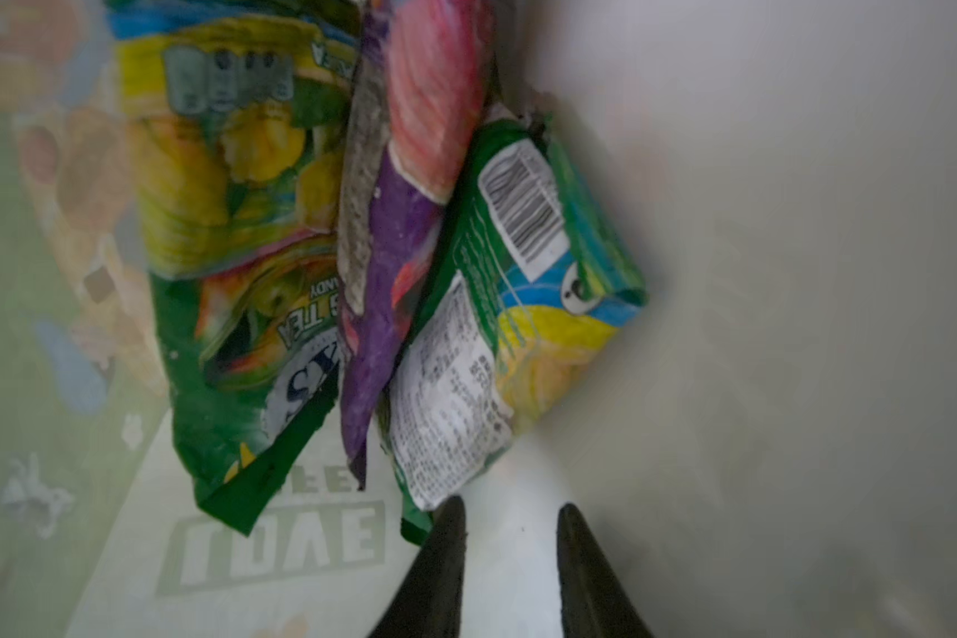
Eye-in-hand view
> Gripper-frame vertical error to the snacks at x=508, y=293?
5.0 centimetres up.
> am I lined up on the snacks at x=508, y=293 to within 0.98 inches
No.
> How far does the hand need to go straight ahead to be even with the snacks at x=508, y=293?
Approximately 1.9 centimetres.
